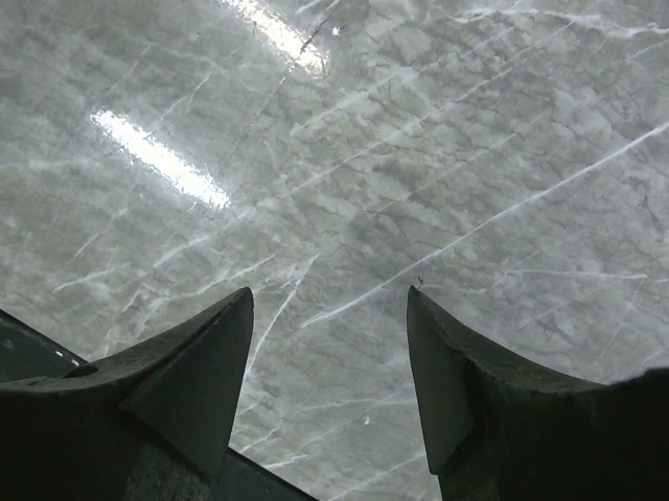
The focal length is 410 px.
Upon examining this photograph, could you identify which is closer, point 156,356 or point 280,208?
point 156,356

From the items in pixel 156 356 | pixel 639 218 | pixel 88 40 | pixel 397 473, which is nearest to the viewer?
pixel 156 356

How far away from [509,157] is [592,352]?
0.15m

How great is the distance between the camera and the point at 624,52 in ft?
0.76

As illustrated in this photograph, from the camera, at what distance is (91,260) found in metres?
0.25

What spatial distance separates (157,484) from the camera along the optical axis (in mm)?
77

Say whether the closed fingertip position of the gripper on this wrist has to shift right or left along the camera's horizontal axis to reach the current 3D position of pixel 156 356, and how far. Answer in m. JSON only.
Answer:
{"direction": "left", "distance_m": 0.034}

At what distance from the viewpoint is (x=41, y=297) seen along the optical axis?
25.2cm

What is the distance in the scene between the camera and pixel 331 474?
0.29 metres

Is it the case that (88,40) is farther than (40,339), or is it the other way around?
(40,339)

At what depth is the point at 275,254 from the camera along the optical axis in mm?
251

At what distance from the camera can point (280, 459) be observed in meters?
0.29

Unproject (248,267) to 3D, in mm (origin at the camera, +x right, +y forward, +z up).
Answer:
(-58, 252, -12)

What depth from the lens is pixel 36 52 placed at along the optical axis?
219mm

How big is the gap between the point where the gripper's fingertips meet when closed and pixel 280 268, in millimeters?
109

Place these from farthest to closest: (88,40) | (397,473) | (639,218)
1. (397,473)
2. (639,218)
3. (88,40)

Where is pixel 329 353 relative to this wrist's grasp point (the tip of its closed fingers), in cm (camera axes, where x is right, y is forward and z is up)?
(-0.3, 11.9, -5.0)

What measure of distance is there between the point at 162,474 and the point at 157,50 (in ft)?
0.72

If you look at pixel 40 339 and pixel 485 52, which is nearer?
pixel 485 52

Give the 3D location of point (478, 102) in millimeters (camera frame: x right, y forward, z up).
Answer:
(78, 234, 84)

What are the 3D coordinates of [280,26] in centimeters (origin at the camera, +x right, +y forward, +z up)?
(-3.4, 22.1, 12.0)

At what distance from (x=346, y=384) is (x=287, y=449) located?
2.55 inches

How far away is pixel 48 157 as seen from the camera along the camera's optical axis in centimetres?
23.2

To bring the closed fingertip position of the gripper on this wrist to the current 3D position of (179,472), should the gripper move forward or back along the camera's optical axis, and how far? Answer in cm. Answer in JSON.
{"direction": "back", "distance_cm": 6.5}

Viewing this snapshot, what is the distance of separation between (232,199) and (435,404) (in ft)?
0.59

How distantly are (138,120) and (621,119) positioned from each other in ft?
0.92

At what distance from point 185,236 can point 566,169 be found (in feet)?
0.76
